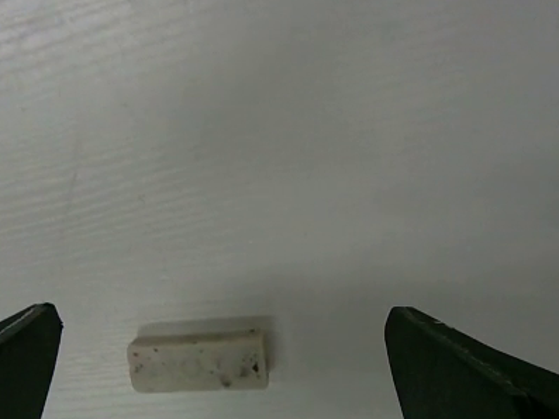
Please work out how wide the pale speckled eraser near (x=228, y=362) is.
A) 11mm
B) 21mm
B)
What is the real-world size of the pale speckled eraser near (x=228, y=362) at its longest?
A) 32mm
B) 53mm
B)
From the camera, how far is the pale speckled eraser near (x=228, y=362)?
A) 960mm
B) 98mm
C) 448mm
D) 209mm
D)
